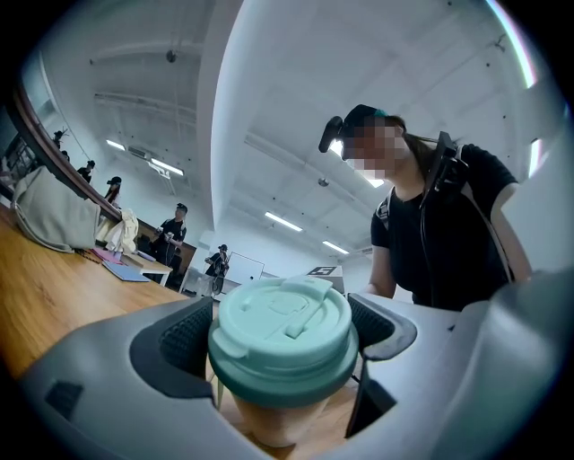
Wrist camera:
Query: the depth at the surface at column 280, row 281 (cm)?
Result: 11.3 centimetres.
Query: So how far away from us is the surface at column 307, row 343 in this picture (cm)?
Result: 6.5 centimetres.
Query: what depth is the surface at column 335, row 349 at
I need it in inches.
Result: 2.6 inches.
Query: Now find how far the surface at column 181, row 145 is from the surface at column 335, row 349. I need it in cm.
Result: 443.9 centimetres.
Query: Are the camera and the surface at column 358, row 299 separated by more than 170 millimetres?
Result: No.
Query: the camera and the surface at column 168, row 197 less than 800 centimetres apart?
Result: Yes.
